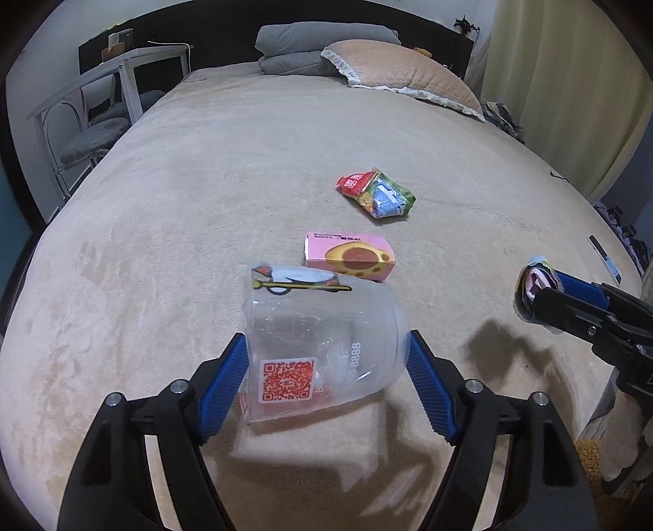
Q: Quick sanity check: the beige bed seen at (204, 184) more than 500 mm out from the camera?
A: No
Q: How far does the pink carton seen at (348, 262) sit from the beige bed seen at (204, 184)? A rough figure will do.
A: Around 0.17 m
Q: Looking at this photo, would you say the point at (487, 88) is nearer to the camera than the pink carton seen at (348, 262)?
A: No
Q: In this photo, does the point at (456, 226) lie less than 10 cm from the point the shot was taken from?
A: No
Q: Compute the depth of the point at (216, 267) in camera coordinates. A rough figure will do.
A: Around 0.17 m
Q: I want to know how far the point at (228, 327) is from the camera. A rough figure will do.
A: Around 0.15 m
